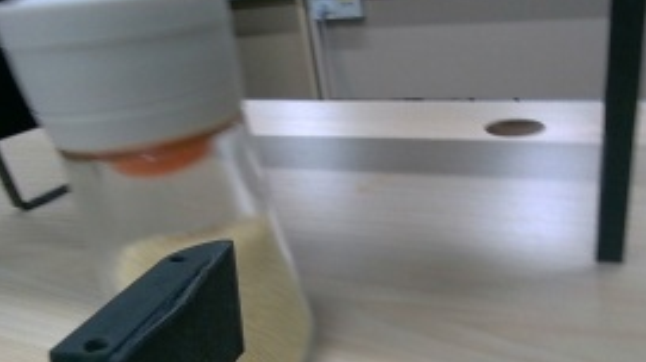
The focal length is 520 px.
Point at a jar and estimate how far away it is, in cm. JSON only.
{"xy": [120, 48], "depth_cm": 11.6}
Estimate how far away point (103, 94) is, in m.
0.118
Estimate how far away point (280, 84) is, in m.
1.553
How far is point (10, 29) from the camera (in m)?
0.113
